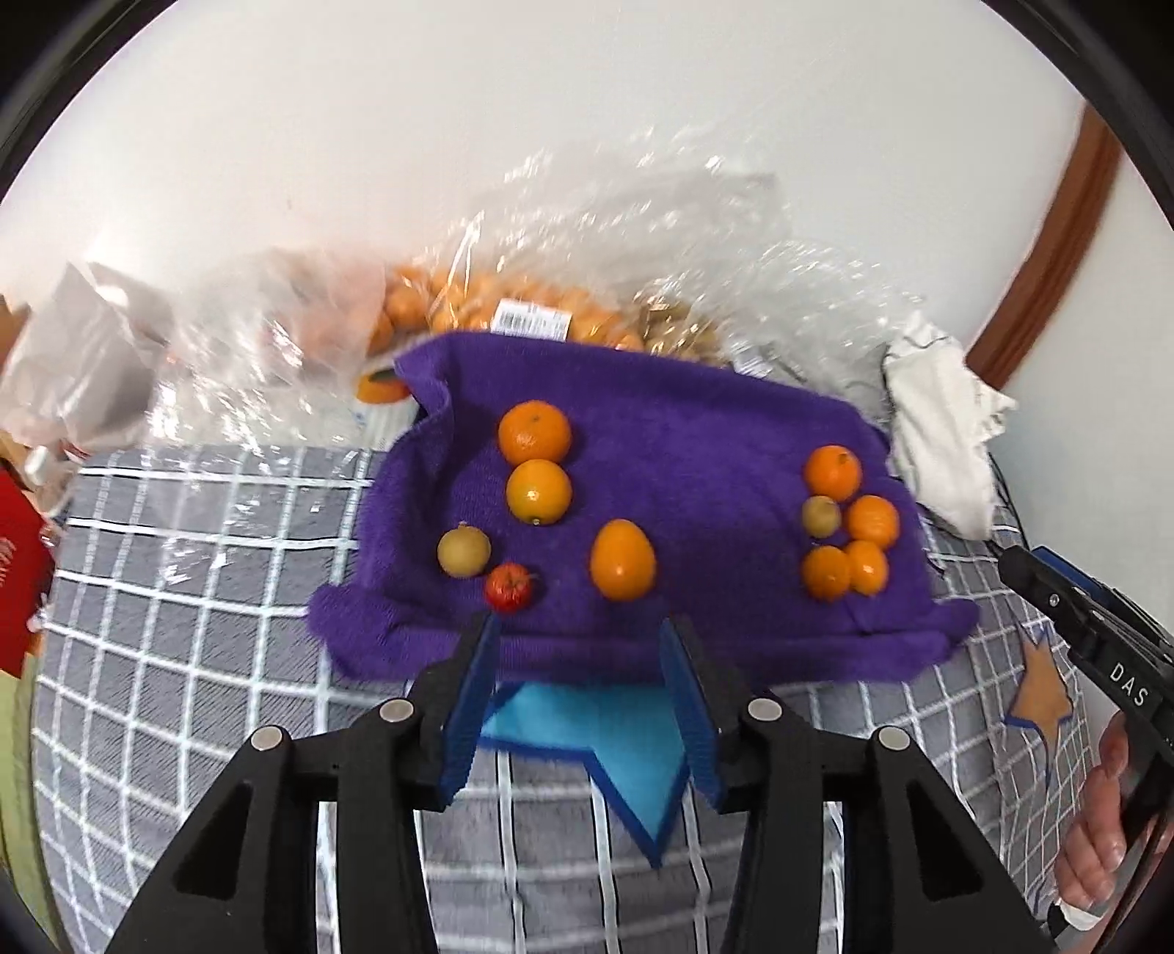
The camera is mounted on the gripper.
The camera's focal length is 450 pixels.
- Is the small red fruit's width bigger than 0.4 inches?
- Yes
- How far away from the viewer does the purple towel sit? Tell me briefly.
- The camera is 11.7 inches from the purple towel.
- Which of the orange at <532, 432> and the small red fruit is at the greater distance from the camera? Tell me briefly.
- Probably the orange.
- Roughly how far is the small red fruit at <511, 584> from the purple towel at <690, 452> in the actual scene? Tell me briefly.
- It's about 6.3 inches.
